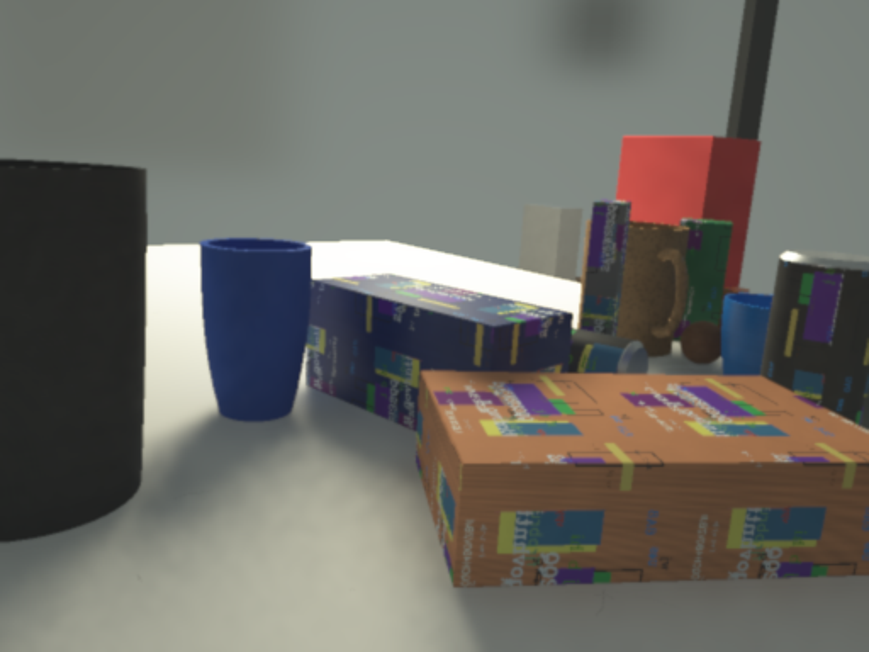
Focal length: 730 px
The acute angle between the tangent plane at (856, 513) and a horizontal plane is 90 degrees.
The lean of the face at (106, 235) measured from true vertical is 1 degree.
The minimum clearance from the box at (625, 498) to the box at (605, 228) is 13.5 cm.
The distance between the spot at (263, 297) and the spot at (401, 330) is 8.7 cm.
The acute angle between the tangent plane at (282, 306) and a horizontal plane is 87 degrees.
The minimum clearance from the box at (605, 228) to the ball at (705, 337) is 8.5 cm.
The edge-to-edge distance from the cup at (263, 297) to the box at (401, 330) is 2.3 cm.
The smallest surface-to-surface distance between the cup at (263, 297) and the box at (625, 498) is 9.6 cm.
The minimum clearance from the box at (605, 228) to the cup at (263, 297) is 21.3 cm.
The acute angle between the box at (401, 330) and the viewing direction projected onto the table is 46 degrees.
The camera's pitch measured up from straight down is 77 degrees.
